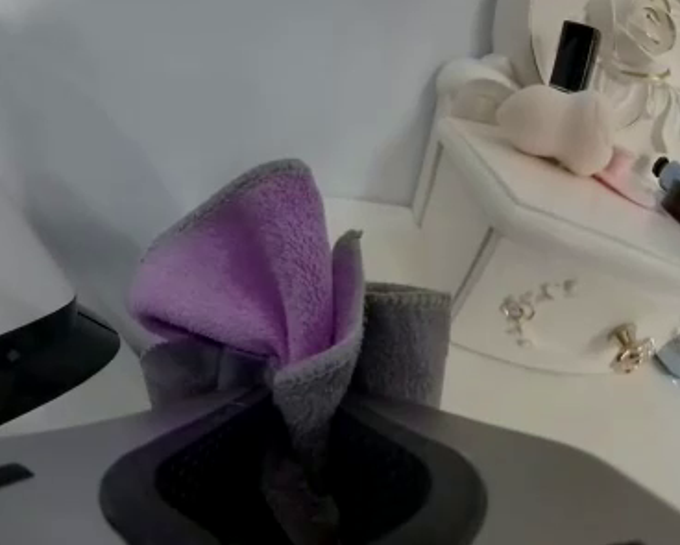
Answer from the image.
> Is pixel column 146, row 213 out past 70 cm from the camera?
no
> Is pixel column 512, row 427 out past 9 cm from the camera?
yes
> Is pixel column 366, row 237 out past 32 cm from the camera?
no
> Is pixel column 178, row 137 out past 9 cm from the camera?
yes
